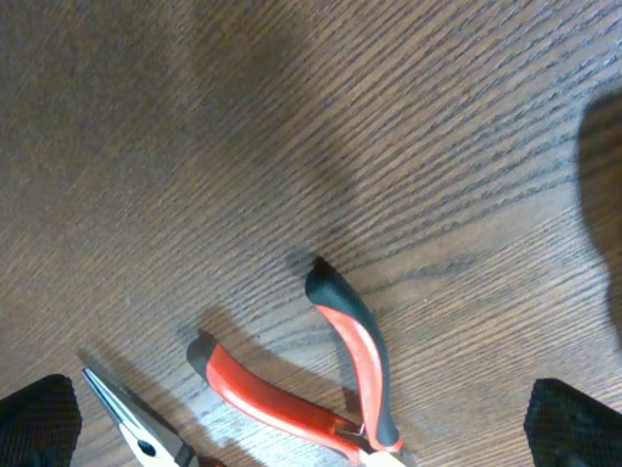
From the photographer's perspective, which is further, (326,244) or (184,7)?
(326,244)

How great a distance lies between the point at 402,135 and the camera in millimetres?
136

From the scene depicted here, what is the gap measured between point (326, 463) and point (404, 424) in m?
0.04

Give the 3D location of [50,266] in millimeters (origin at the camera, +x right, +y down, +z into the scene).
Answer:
(-105, 13, 185)

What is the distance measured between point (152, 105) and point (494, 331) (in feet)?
0.45

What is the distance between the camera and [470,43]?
122mm

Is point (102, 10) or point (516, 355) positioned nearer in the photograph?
point (102, 10)

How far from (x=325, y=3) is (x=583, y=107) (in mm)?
74

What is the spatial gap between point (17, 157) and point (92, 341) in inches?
3.27

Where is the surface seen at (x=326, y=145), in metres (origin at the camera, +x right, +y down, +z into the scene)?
(0.005, -0.027, 0.141)

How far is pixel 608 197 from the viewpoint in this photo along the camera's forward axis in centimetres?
13.4

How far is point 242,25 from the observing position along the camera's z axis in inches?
5.11

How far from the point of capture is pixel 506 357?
165 mm

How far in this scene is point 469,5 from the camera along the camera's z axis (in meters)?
0.12

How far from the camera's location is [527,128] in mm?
129

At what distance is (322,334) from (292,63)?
0.10m

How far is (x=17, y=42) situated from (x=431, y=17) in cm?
12.6

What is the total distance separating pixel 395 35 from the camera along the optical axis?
12.4cm

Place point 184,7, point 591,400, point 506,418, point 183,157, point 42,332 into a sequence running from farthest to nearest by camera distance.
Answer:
point 42,332, point 506,418, point 183,157, point 184,7, point 591,400

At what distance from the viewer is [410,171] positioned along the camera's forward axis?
0.14 metres

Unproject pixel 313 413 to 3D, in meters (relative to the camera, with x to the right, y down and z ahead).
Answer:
(0.001, 0.073, 0.189)

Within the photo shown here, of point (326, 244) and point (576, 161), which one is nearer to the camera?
point (576, 161)

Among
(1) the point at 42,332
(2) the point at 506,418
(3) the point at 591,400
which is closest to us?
(3) the point at 591,400
